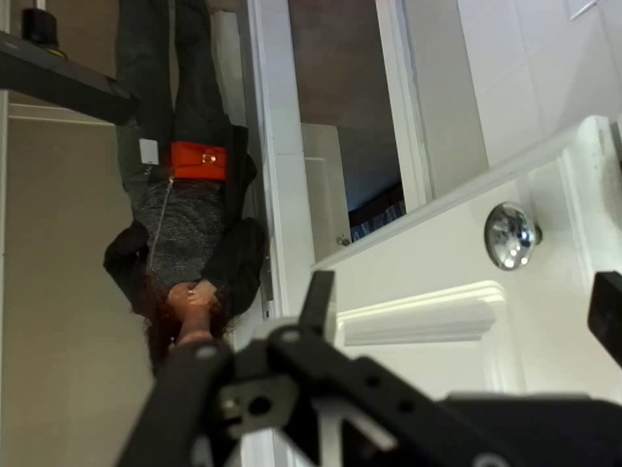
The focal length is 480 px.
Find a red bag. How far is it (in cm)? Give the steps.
Location: (197, 159)
Edge pixels: (197, 178), (199, 145)
Size in pixels = √((199 − 197)² + (178 − 145)²) = 33 px
Actual size ≈ 11.8 cm
Distance = focal length × actual size / size in pixels = 480 × 11.8 / 33 = 171.6 cm
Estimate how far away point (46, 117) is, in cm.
276.2
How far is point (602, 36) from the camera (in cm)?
55.7
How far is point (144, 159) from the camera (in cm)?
163.5
